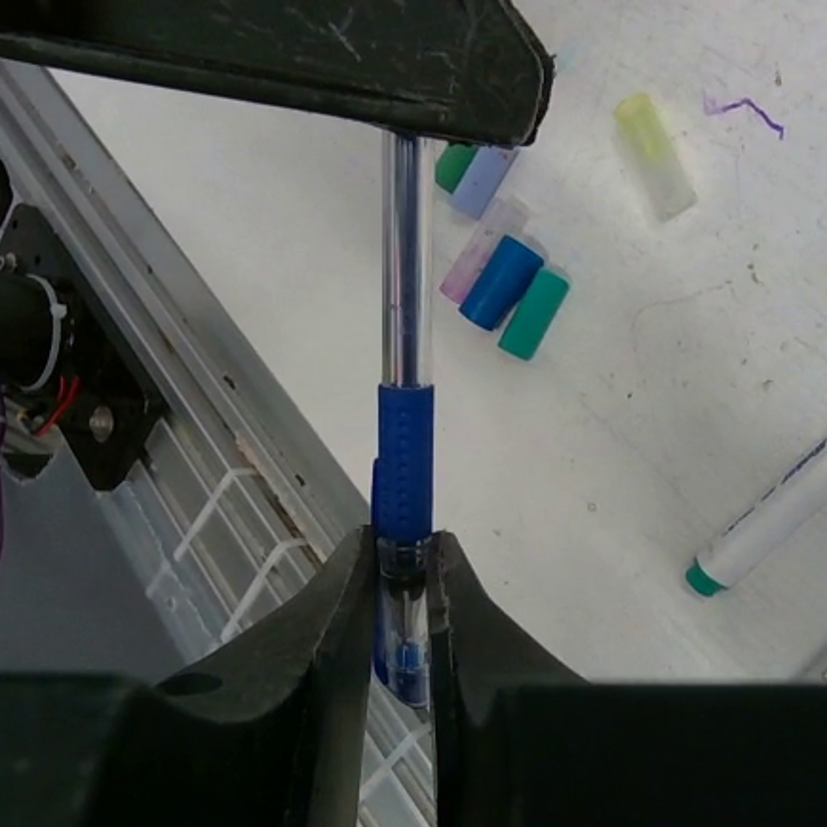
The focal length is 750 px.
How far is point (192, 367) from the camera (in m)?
0.38
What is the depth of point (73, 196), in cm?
44.9
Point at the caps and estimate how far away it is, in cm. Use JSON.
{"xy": [502, 280], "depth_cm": 25.5}
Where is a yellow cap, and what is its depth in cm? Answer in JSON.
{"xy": [656, 156], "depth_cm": 23.7}
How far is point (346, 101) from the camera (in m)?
0.11
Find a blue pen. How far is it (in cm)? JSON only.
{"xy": [400, 457], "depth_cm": 13.9}
